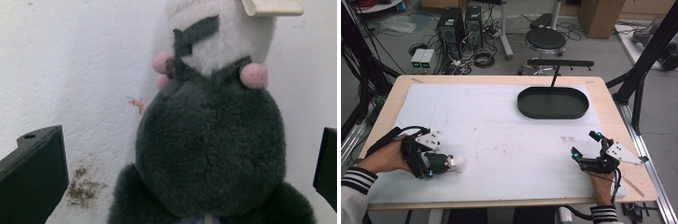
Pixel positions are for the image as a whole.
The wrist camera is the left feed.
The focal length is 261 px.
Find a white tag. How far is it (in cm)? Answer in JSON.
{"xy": [269, 2], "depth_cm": 9.0}
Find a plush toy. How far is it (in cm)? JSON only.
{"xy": [210, 152], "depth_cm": 9.3}
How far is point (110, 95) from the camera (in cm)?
15.0
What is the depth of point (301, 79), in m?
0.15
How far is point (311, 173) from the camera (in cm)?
14.0
